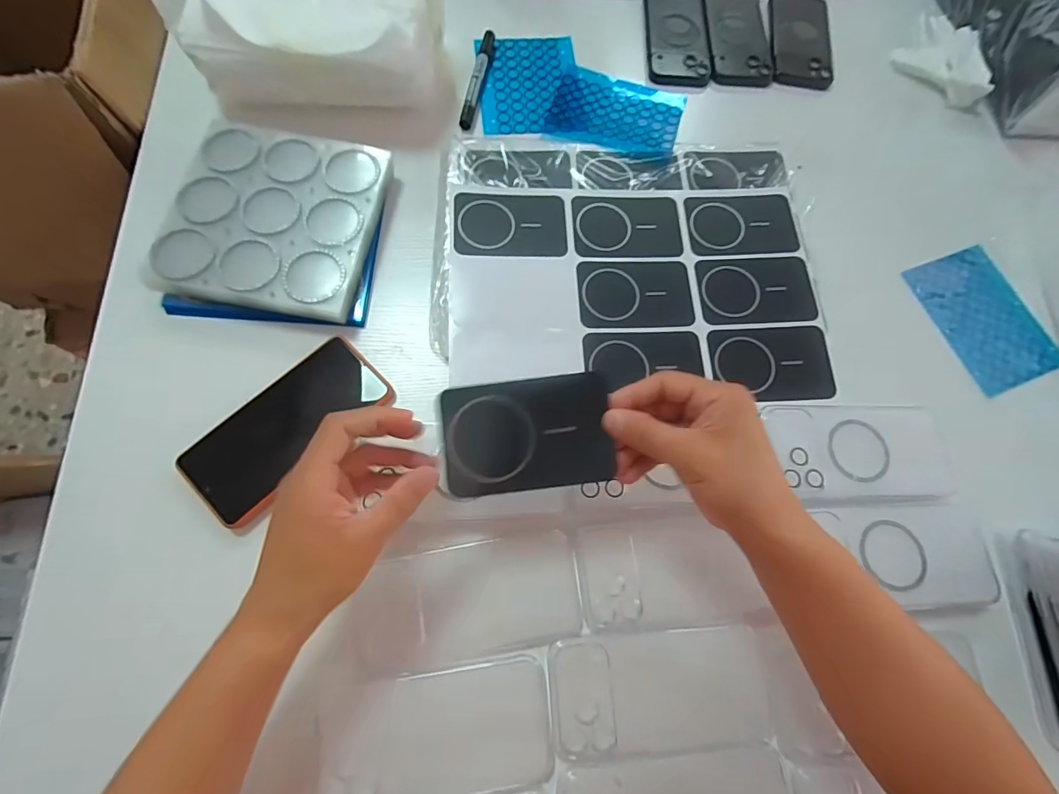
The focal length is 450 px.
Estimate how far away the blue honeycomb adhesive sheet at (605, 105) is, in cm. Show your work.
Edges: (552, 100), (677, 135)
Actual size across the view: about 14.5 cm
Size in the image = sqrt((677 - 552)^2 + (135 - 100)^2) = 130 px
Depth = focal length * actual size / size in the image = 450 * 14.5 / 130 = 50.2 cm
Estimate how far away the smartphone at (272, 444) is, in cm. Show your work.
Edges: (202, 499), (368, 362)
Actual size across the view: about 17.9 cm
Size in the image = sqrt((368 - 202)^2 + (499 - 362)^2) = 215 px
Depth = focal length * actual size / size in the image = 450 * 17.9 / 215 = 37.5 cm
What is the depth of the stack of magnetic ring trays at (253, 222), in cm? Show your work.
Edges: (168, 209), (374, 246)
Actual size across the view: about 19.5 cm
Size in the image = sqrt((374 - 168)^2 + (246 - 209)^2) = 209 px
Depth = focal length * actual size / size in the image = 450 * 19.5 / 209 = 42.0 cm
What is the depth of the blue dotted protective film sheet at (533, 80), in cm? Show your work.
Edges: (527, 38), (527, 134)
Actual size across the view: about 10.9 cm
Size in the image = 134 - 38 = 96 px
Depth = focal length * actual size / size in the image = 450 * 10.9 / 96 = 51.1 cm
